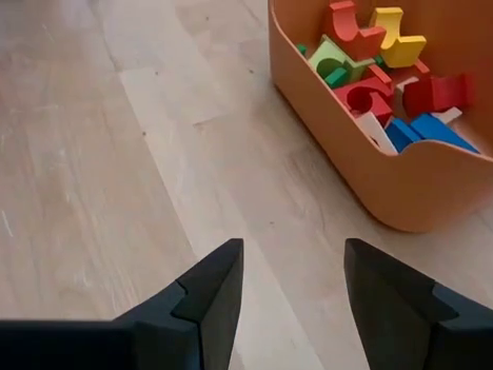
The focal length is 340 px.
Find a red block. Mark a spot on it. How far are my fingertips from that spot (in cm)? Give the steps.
Where the fingertips would meet: pixel (295, 250), depth ≈ 10.9 cm
Red block: pixel (435, 94), depth ≈ 31.0 cm
Forward = object depth − fingertip depth = 31.0 − 10.9 = 20.1 cm
Right of the fingertips ≈ 14.8 cm
Down from the fingertips ≈ -10.7 cm
Straight-line distance = √(forward² + right² + down²) = √(20.1² + 14.8² + (-10.7)²) = 27.2 cm
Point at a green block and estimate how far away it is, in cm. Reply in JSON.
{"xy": [337, 78], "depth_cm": 33.4}
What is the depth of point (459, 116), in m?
0.325
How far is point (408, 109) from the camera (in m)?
0.329
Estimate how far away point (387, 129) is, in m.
0.309
